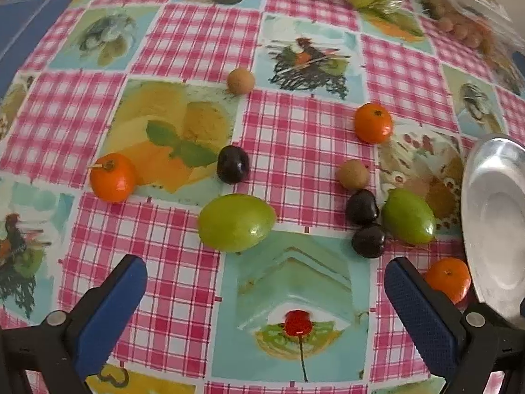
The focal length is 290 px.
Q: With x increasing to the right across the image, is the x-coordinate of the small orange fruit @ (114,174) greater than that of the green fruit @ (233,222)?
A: no
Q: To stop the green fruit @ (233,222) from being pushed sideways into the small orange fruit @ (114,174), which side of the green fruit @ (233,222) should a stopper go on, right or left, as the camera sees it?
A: left
